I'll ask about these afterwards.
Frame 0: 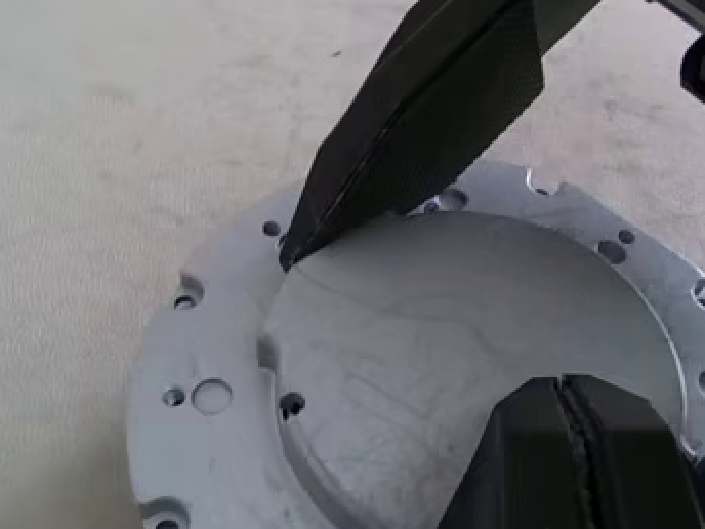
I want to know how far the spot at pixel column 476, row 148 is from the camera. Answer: 13.2 cm
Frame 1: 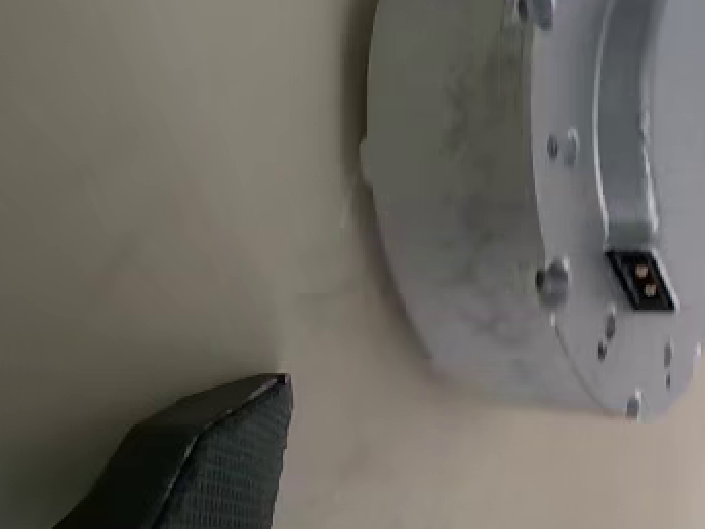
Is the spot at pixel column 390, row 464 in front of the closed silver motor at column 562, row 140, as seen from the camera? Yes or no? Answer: no
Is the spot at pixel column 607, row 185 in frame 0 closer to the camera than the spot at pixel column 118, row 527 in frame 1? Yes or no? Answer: no
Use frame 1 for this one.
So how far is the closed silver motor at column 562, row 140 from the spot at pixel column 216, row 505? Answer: 6.4 cm
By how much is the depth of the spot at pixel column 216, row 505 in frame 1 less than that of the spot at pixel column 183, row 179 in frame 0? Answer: 11.8 cm
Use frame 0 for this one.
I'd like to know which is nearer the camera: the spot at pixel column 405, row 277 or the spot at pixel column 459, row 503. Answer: the spot at pixel column 459, row 503
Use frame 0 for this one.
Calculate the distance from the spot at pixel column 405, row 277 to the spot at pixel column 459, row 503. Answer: 5.0 cm
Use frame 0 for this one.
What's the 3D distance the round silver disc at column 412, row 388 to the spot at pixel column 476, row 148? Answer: 4.4 cm
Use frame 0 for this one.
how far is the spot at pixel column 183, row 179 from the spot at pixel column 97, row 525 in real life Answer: 8.2 cm
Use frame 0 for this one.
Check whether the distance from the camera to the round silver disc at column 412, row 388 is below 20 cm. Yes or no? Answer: yes
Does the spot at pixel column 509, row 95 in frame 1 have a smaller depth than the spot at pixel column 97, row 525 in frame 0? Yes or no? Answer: yes
